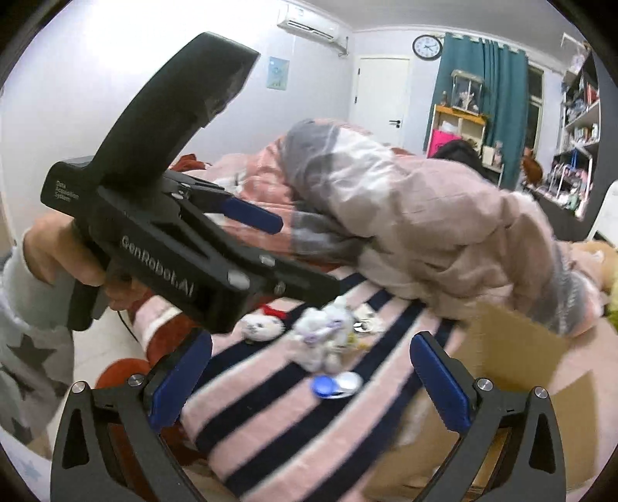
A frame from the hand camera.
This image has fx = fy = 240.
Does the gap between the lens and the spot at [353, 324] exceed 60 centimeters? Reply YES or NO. NO
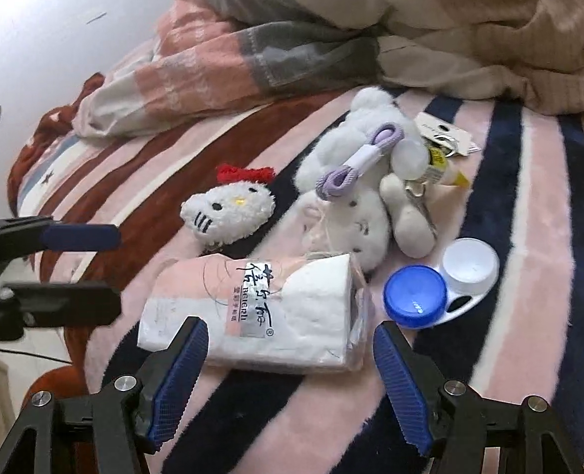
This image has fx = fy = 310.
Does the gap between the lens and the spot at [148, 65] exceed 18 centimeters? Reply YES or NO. YES
